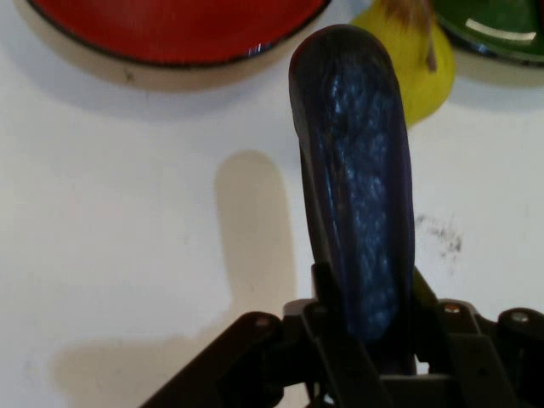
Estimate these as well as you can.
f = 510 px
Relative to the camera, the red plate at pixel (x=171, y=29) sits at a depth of 35.6 cm.
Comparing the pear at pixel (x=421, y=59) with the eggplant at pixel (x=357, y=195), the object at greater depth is the pear.
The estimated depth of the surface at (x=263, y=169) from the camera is 34.7 cm.
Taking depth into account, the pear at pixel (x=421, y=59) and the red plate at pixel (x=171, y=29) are 16.8 cm apart.
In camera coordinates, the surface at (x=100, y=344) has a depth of 31.8 cm.
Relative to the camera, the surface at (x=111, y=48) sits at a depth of 32.8 cm.
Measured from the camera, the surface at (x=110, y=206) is 33.7 cm away.
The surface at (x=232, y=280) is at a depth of 33.0 cm.
